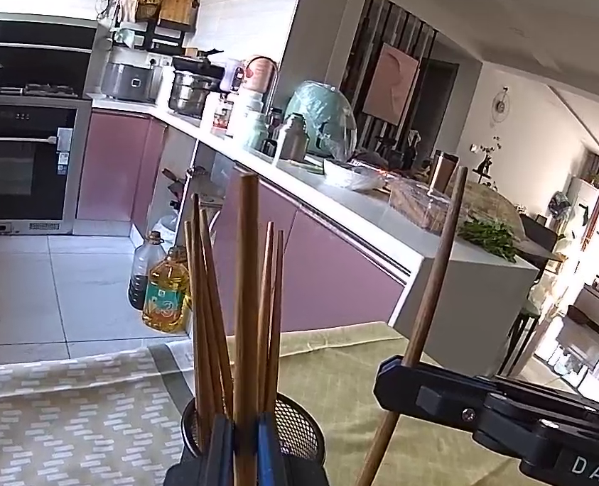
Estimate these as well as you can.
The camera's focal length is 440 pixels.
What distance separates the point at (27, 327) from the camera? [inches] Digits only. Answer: 55.6
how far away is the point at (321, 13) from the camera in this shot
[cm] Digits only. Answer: 179.0
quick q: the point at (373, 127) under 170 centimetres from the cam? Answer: No
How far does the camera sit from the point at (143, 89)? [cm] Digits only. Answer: 230.2
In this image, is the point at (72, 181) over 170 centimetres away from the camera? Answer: Yes
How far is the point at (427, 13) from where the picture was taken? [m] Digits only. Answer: 3.565
